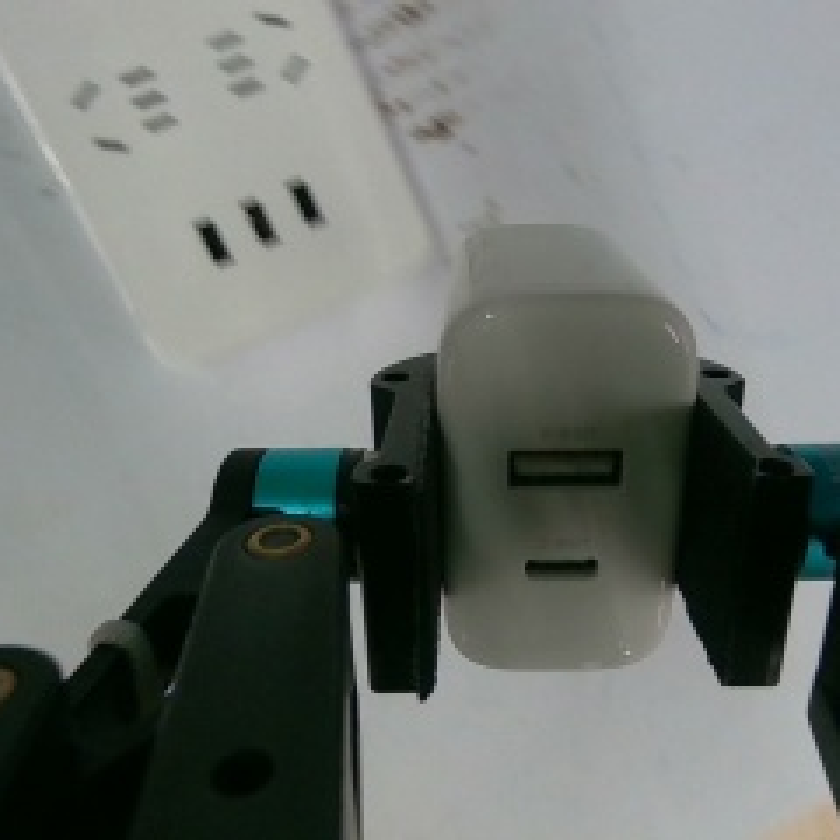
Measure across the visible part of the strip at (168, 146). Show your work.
True size ≈ 8.5 cm
Opposite edges: (71, 195), (349, 56)
Apparent size = √((349 - 71)² + (195 - 56)²) = 311 px
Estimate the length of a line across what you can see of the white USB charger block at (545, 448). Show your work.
True size ≈ 3.1 cm
Opposite edges: (446, 448), (687, 448)
Apparent size = 687 - 446 = 241 px
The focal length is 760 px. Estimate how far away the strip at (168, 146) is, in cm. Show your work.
Depth = focal length × true size / apparent size = 760 × 8.5 / 311 = 20.8 cm
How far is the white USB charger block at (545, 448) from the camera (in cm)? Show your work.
Depth = focal length × true size / apparent size = 760 × 3.1 / 241 = 9.8 cm
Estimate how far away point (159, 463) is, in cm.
24.7
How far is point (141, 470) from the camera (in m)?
0.25
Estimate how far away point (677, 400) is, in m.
0.10
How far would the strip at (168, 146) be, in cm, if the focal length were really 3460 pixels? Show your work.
Depth = focal length × true size / apparent size = 3460 × 8.5 / 311 = 94.6 cm
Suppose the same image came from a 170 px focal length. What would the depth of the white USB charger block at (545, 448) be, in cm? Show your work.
Depth = focal length × true size / apparent size = 170 × 3.1 / 241 = 2.2 cm
